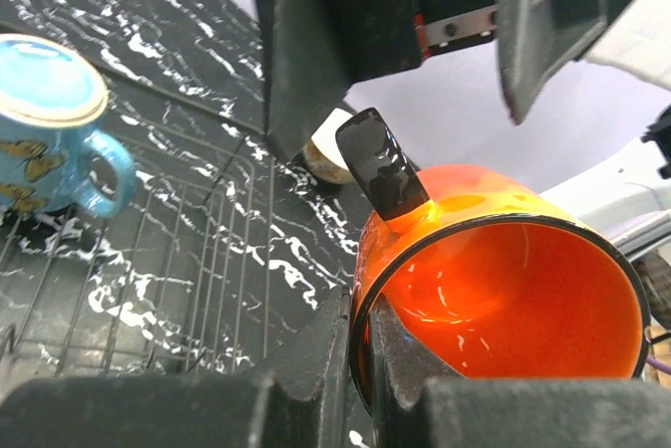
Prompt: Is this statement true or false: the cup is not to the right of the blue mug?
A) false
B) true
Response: A

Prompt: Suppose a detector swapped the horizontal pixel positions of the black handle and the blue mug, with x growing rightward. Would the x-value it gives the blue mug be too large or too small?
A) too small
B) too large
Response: B

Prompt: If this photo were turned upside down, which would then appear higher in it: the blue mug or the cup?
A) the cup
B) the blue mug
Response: A

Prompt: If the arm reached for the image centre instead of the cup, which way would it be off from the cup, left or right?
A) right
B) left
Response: B

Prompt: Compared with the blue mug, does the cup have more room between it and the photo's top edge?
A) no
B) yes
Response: B

